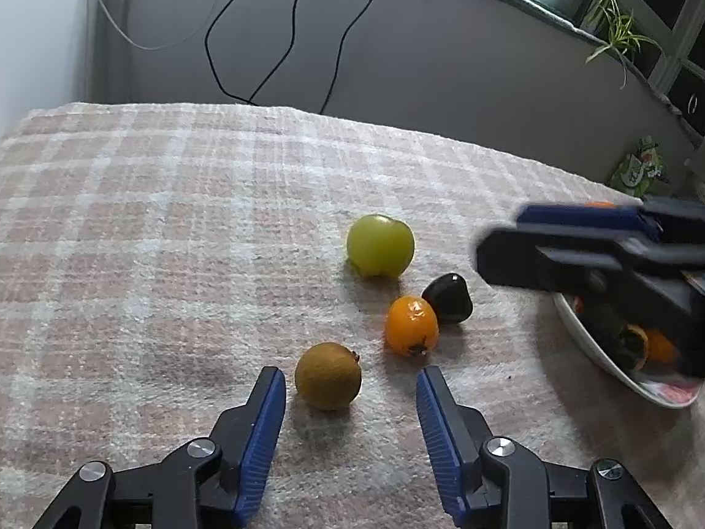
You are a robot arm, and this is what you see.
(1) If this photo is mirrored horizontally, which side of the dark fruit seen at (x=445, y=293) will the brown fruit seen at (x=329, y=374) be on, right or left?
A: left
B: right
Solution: B
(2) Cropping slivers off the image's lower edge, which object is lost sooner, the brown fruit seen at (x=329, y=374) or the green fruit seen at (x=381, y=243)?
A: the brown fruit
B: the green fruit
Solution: A
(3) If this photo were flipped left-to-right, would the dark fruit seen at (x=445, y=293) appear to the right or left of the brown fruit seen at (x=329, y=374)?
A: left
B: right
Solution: A
